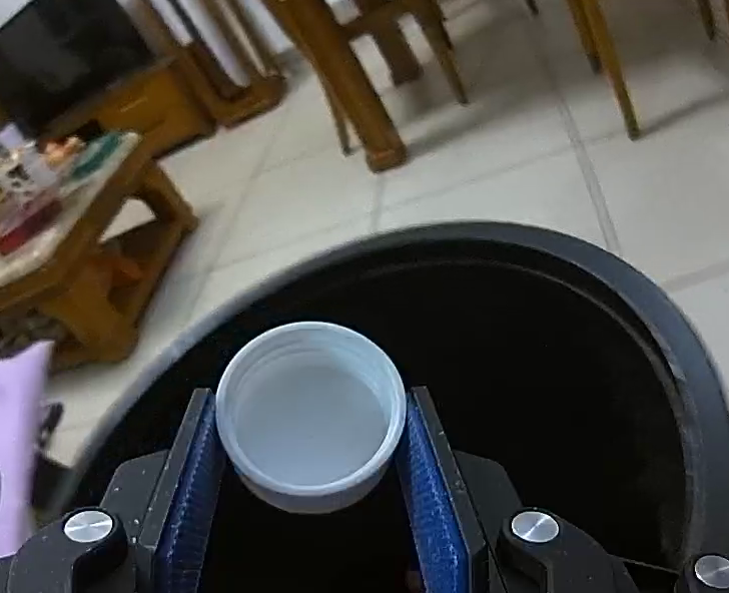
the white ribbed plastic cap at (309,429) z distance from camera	0.119m.
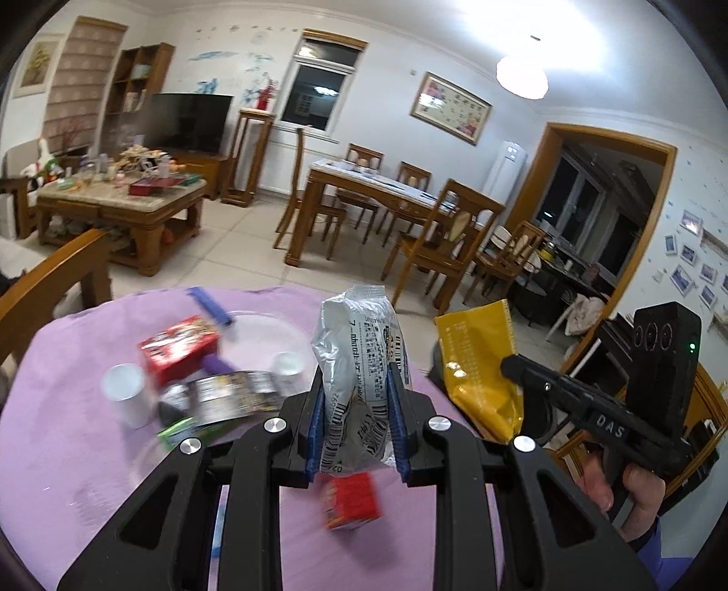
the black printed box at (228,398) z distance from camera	0.221m.
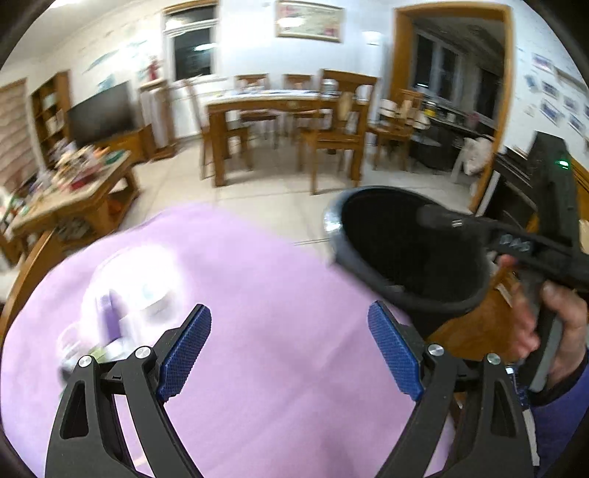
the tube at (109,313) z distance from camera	0.187m.
